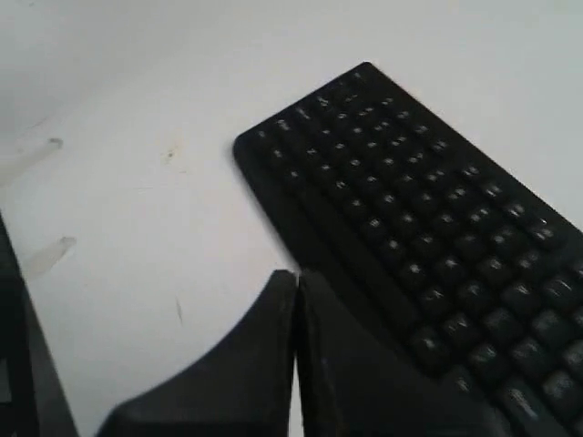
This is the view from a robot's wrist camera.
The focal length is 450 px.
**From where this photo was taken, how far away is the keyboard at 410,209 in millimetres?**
292 millimetres

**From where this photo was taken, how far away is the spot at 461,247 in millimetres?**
272 millimetres

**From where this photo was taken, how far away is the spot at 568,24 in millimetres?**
400 millimetres

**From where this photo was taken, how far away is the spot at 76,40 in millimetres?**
499 millimetres

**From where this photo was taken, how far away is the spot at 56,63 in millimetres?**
480 millimetres

